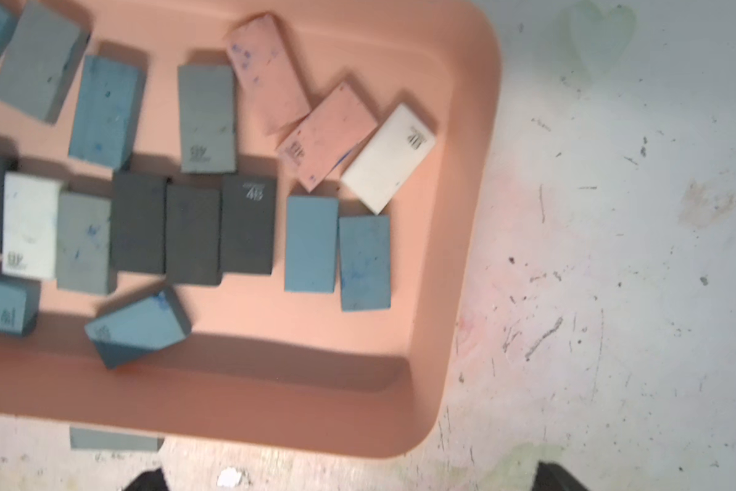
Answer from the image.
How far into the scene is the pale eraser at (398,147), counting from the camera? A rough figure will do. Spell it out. twenty centimetres
